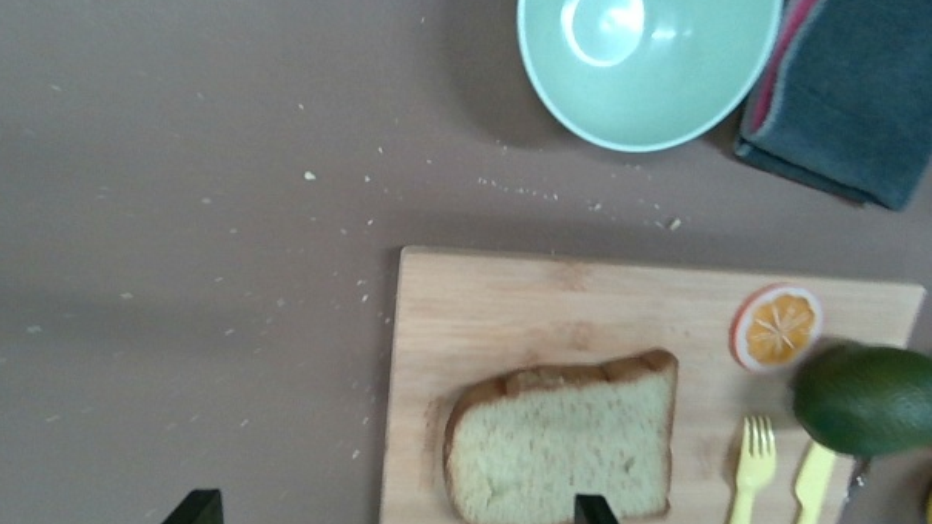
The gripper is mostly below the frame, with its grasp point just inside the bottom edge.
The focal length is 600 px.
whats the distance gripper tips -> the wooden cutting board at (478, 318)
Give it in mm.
That's about 186mm.
